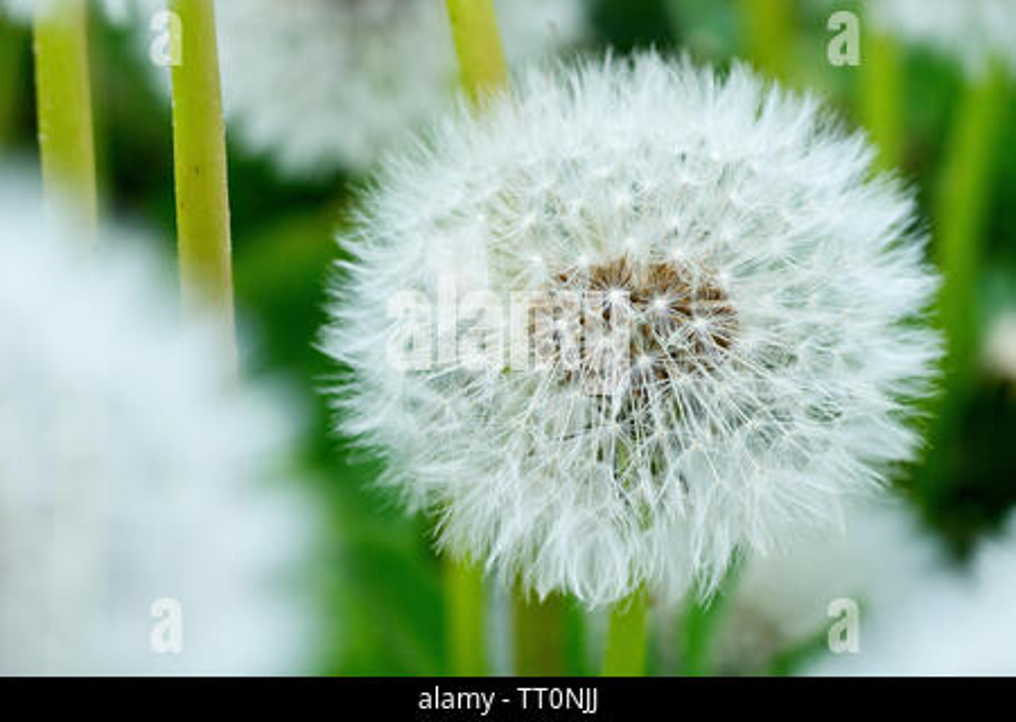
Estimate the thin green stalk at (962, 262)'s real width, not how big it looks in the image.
Around 0.4cm across.
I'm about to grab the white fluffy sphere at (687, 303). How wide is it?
Maybe 4.6cm.
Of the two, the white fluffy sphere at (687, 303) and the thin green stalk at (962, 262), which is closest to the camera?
The white fluffy sphere, by the look of it.
